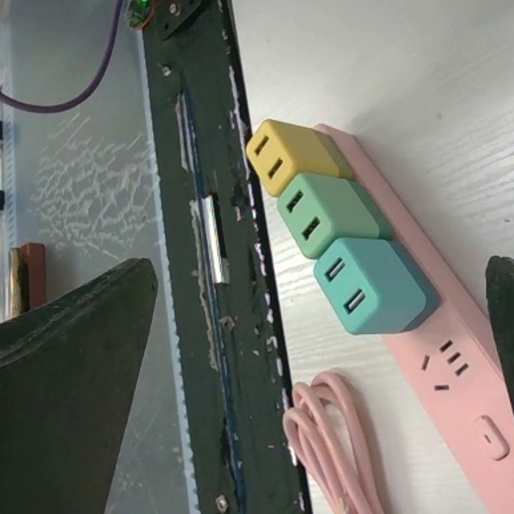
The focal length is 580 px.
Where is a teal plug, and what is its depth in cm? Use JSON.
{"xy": [382, 297], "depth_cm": 24.1}
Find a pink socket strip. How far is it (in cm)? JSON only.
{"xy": [445, 353], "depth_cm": 26.6}
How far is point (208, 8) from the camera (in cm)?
47.6
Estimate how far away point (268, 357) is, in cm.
39.0
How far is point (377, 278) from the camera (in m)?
0.25
